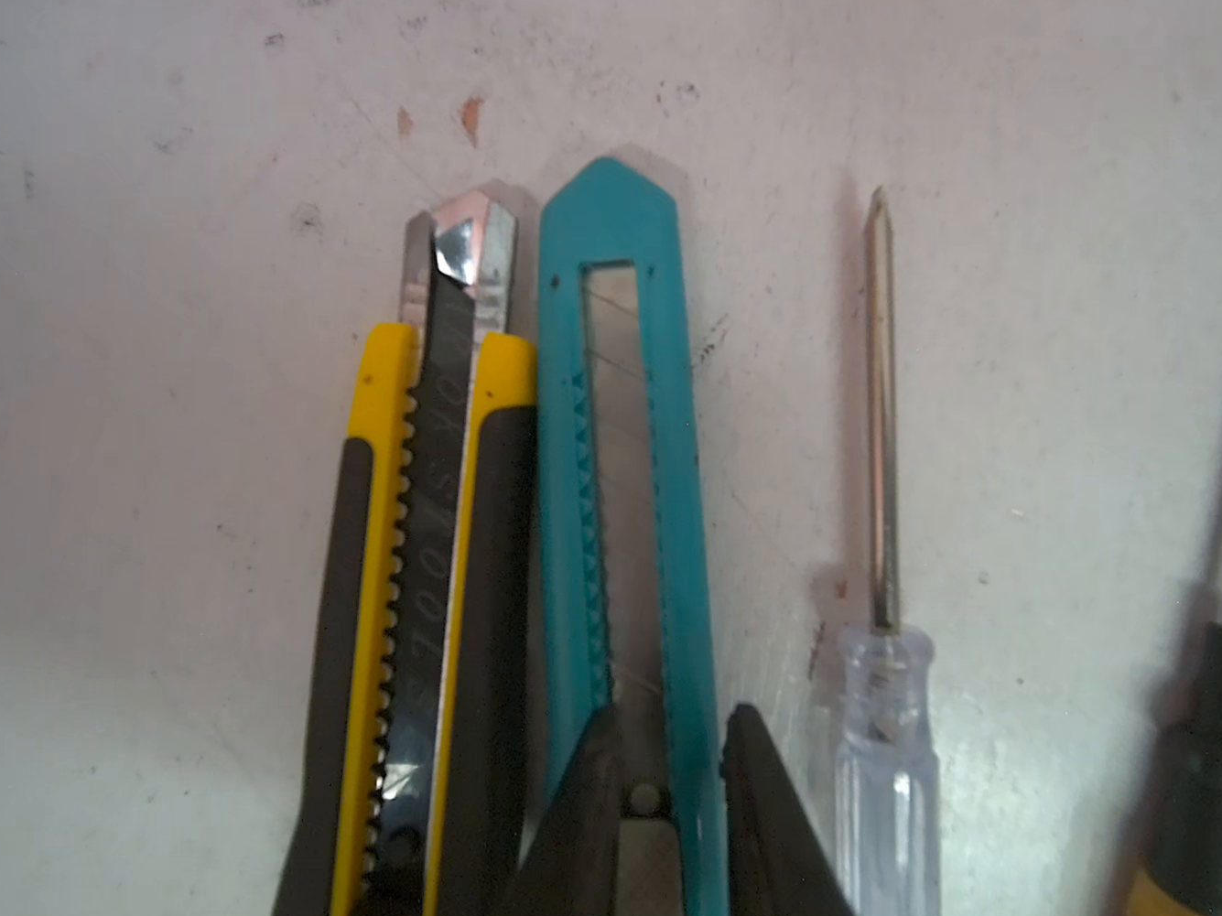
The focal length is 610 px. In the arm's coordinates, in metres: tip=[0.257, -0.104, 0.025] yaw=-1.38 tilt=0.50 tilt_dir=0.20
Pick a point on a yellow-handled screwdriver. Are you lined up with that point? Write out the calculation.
Yellow-handled screwdriver: at (1206, 763)
Where the gripper would land: (660, 728)
Error right in the picture ≈ 0.089 m
Error up in the picture ≈ -0.006 m
Picture right, in the arm's axes = (cos(yaw), sin(yaw)) = (cos(-1.38), sin(-1.38)) = (0.190, -0.982)
Picture up, in the arm's axes = (-sin(yaw), cos(yaw)) = (0.982, 0.190)
Move = error right · picture right + error up · picture up = 0.089 · (0.190, -0.982) + (-0.006) · (0.982, 0.190) = (0.011, -0.089) m
Goal = tip + move = (0.257, -0.104) + (0.011, -0.089) = (0.268, -0.193) m
Length of the move = √(0.011² + (-0.089)²) = 0.090 m
Lined up (within 0.02 m)? 0.090 ≥ 0.02, so no
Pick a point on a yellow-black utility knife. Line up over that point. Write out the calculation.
Yellow-black utility knife: at (437, 525)
Where the gripper would land: (660, 728)
Error right in the picture ≈ -0.037 m
Error up in the picture ≈ 0.032 m
Picture right, in the arm's axes = (cos(yaw), sin(yaw)) = (cos(-1.38), sin(-1.38)) = (0.190, -0.982)
Picture up, in the arm's axes = (-sin(yaw), cos(yaw)) = (0.982, 0.190)
Move = error right · picture right + error up · picture up = -0.037 · (0.190, -0.982) + 0.032 · (0.982, 0.190) = (0.024, 0.042) m
Goal = tip + move = (0.257, -0.104) + (0.024, 0.042) = (0.281, -0.062) m
Length of the move = √(0.024² + 0.042²) = 0.048 m
Lined up to begin with (within 0.02 m)? 0.048 ≥ 0.02, so no
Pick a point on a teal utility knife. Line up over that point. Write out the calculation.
Teal utility knife: at (607, 429)
Where the gripper would land: (660, 728)
Error right in the picture ≈ -0.011 m
Error up in the picture ≈ 0.046 m
Picture right, in the arm's axes = (cos(yaw), sin(yaw)) = (cos(-1.38), sin(-1.38)) = (0.190, -0.982)
Picture up, in the arm's axes = (-sin(yaw), cos(yaw)) = (0.982, 0.190)
Move = error right · picture right + error up · picture up = -0.011 · (0.190, -0.982) + 0.046 · (0.982, 0.190) = (0.043, 0.020) m
Goal = tip + move = (0.257, -0.104) + (0.043, 0.020) = (0.300, -0.084) m
Length of the move = √(0.043² + 0.020²) = 0.047 m
Lined up to begin with (within 0.02 m)? 0.047 ≥ 0.02, so no
